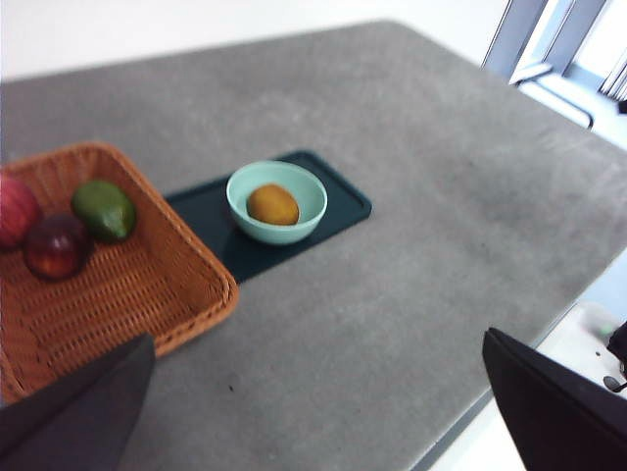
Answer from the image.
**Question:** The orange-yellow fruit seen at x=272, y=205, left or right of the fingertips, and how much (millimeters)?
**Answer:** Something like 58 millimeters to the left.

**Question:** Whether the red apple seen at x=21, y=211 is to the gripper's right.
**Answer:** nope

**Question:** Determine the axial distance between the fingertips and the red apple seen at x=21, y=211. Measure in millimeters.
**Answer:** 312 millimeters from the fingertips.

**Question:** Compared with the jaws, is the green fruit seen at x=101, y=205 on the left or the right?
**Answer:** The green fruit seen at x=101, y=205? left.

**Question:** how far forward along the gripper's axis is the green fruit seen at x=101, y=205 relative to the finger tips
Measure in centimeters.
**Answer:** About 33.9 centimeters.

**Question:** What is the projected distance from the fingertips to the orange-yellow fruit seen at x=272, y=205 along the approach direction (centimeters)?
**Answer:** Around 40.3 centimeters to go.

